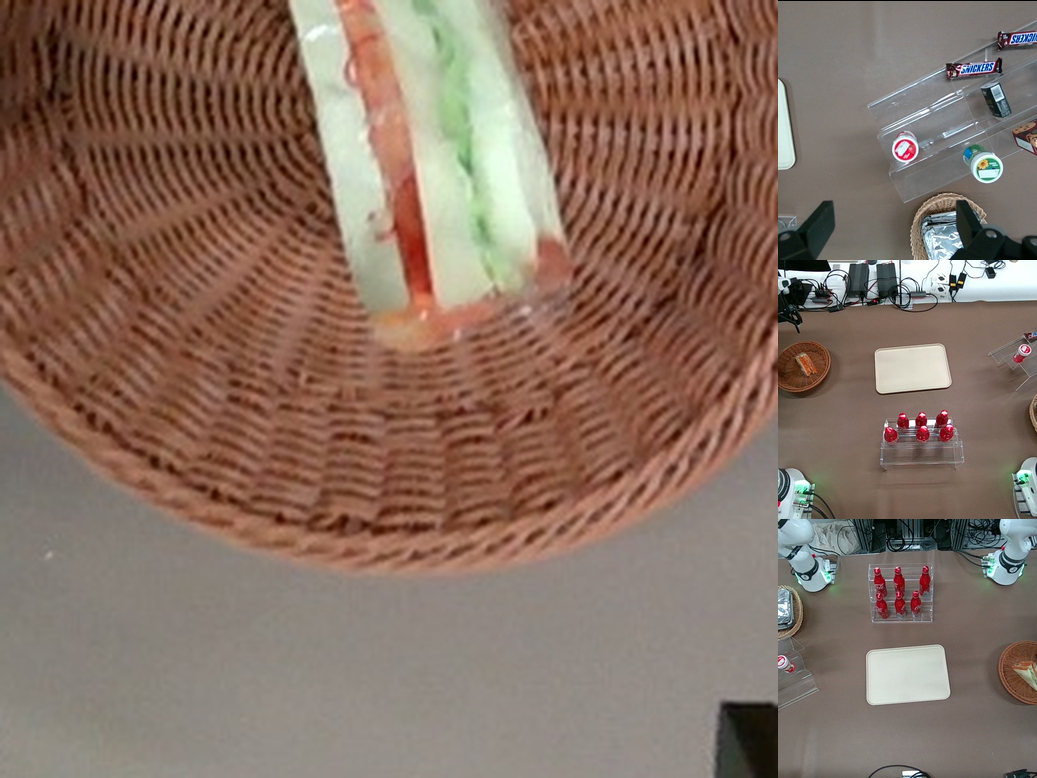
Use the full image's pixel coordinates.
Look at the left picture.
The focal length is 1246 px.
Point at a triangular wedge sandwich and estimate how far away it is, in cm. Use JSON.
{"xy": [404, 74], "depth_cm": 30.6}
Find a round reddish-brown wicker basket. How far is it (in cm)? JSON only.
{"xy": [33, 305], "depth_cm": 40.6}
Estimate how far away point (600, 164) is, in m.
0.388
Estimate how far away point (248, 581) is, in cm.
49.2
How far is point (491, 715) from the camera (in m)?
0.504
